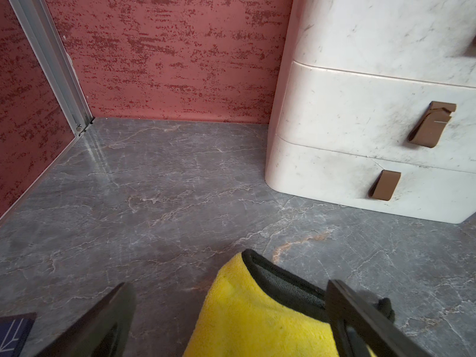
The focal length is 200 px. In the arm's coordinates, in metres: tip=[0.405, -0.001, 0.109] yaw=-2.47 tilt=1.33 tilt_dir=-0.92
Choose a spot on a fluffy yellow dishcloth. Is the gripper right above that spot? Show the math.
Fluffy yellow dishcloth: at (256, 318)
Spot straight below the gripper: (223, 334)
Gap right in the picture ≈ 0.024 m
Gap up in the picture ≈ 0.010 m
Picture right, in the arm's axes = (cos(yaw), sin(yaw)) = (cos(-2.47), sin(-2.47)) = (-0.783, -0.622)
Picture up, in the arm's axes = (-sin(yaw), cos(yaw)) = (0.622, -0.783)
Move = gap right × picture right + gap up × picture up = 0.024 × (-0.783, -0.622) + 0.010 × (0.622, -0.783) = (-0.013, -0.023) m
New position = tip + move = (0.405, -0.001) + (-0.013, -0.023) = (0.392, -0.024) m
Length of the move = √((-0.013)² + (-0.023)²) = 0.026 m
Lined up (within 0.02 m)? 0.026 ≥ 0.02, so no
